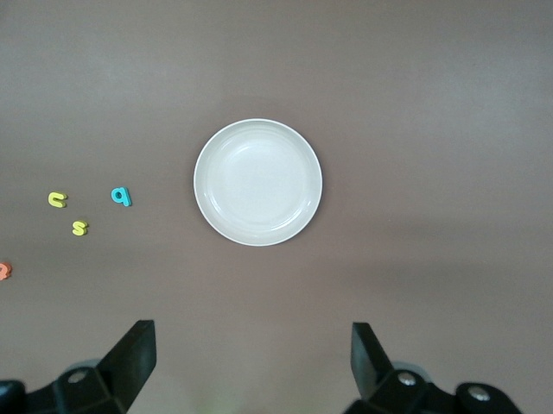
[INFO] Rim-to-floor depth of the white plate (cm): 1.5
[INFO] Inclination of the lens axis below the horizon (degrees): 78
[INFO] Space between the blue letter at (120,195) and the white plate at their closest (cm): 11.4
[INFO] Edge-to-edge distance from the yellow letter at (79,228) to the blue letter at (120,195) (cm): 6.6
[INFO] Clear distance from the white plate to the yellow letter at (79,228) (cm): 19.7
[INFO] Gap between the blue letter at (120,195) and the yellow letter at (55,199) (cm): 7.5
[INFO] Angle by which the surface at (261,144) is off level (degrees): 6
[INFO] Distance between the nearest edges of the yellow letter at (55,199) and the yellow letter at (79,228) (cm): 3.0
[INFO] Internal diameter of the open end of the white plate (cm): 18.8
